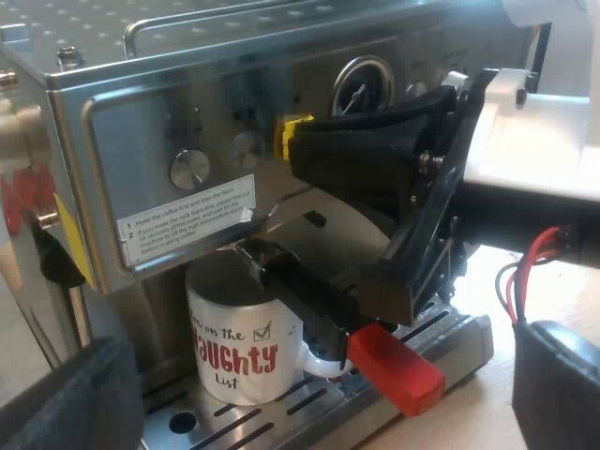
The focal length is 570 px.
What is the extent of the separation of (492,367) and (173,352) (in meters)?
0.28

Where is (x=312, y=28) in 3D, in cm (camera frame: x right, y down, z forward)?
(0.2, -9.9, 26.7)

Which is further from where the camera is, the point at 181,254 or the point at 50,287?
the point at 50,287

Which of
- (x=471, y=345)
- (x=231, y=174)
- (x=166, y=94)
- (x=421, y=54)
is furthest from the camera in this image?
(x=471, y=345)

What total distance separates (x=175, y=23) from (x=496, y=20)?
0.20 metres

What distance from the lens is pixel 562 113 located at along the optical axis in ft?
0.72

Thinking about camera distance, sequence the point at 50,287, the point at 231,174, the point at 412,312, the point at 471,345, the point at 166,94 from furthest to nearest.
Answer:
the point at 471,345 > the point at 50,287 > the point at 231,174 > the point at 166,94 > the point at 412,312

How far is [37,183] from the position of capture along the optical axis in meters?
0.29

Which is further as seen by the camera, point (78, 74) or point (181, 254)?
point (181, 254)

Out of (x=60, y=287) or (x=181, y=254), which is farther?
(x=60, y=287)

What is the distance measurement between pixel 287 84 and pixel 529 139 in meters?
0.11

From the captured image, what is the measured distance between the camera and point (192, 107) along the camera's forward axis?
24.4 centimetres

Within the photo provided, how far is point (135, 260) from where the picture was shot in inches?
10.20

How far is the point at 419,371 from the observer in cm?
25.6

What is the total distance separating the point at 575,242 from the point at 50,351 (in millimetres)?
399

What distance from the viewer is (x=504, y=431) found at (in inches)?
17.82

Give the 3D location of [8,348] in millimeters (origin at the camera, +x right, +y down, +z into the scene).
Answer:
(-242, 89, 465)

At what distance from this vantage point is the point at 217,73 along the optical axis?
24.5 cm

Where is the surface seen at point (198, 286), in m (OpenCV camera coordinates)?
(-0.071, 0.031, 0.371)

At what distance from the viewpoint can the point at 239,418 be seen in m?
0.39

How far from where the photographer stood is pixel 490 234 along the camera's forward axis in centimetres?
23.1

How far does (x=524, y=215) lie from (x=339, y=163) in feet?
0.28

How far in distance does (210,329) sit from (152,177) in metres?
0.15
